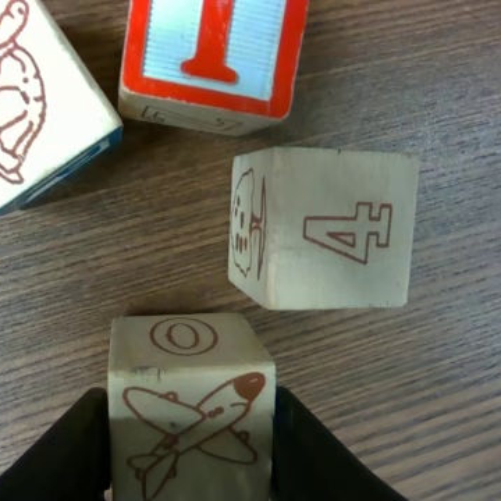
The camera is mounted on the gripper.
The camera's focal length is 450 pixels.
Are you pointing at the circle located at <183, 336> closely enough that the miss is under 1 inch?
yes

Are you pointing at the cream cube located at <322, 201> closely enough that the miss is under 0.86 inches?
no

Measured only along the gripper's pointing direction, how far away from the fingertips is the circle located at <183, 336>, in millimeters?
The circle located at <183, 336>: 6 millimeters.

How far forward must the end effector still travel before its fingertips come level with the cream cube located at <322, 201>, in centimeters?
Approximately 0.8 centimeters.

